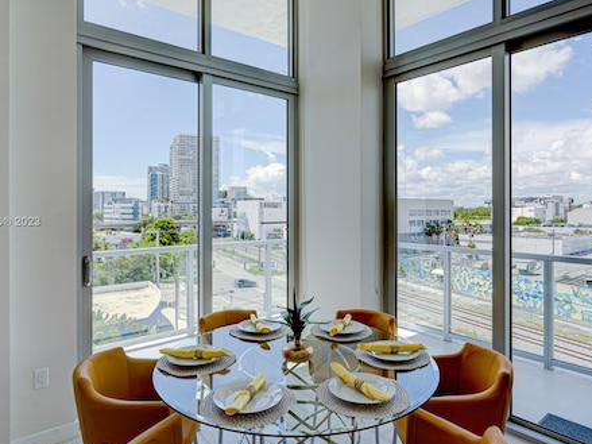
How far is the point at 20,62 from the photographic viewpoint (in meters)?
2.50

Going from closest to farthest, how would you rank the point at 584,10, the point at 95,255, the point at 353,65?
the point at 584,10, the point at 95,255, the point at 353,65

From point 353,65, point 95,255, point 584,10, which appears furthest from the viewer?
point 353,65

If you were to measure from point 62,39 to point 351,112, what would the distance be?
2.22 m

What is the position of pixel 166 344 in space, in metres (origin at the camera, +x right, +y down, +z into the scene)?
(-1.06, 1.01, 3.28)

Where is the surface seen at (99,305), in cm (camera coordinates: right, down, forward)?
(-145, 61, 295)

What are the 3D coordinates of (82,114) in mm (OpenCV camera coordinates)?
(-1502, -760, 2836)

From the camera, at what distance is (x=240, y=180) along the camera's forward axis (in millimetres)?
3773

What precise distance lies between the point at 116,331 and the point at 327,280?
1833 mm

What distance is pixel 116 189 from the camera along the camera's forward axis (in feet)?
9.89

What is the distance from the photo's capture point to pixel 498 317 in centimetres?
283

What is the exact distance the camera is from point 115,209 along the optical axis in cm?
301

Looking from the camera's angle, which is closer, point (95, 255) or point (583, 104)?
point (583, 104)

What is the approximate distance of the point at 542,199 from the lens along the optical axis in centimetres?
265

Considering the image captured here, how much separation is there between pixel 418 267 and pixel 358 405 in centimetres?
215

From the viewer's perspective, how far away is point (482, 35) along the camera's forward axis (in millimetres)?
2888

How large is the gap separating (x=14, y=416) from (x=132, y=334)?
863 mm

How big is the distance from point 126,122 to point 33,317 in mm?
1516

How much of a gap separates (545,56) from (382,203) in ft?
5.30

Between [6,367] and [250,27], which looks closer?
[6,367]

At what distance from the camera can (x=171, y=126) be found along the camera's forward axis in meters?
3.31

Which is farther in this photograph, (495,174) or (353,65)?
(353,65)

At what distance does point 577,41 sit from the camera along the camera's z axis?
251cm
